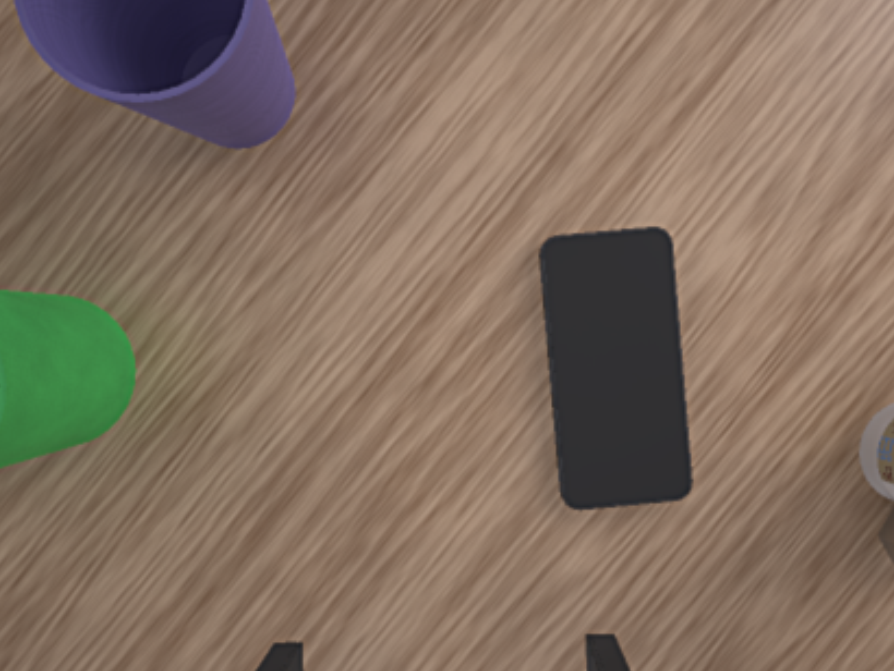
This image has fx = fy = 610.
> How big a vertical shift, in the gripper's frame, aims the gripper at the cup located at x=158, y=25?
Up: 0.226 meters
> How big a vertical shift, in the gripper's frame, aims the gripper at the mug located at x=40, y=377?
Up: 0.055 meters
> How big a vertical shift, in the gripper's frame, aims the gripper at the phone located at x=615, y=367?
Up: 0.055 meters
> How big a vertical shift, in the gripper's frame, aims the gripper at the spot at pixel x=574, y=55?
Up: 0.228 meters
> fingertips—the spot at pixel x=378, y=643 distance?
0.231 meters
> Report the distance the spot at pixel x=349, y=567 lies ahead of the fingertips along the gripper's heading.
0.202 meters
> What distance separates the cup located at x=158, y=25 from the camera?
0.301 meters
